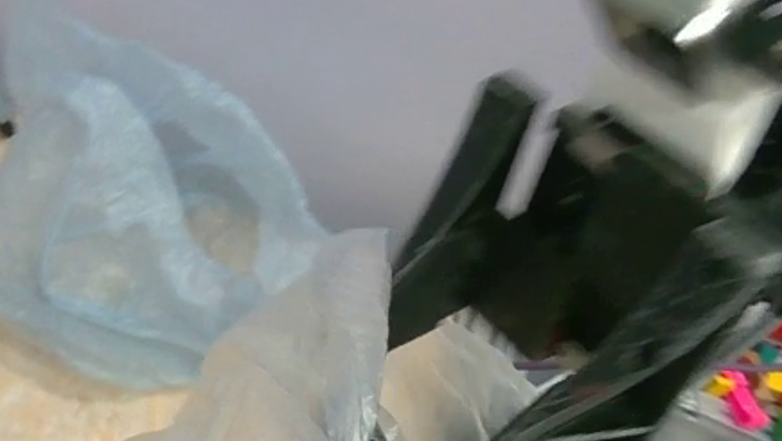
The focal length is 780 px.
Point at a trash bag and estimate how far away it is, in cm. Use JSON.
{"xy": [146, 227], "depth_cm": 64.0}
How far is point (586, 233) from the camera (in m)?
0.27
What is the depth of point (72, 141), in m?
0.60
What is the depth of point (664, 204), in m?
0.24
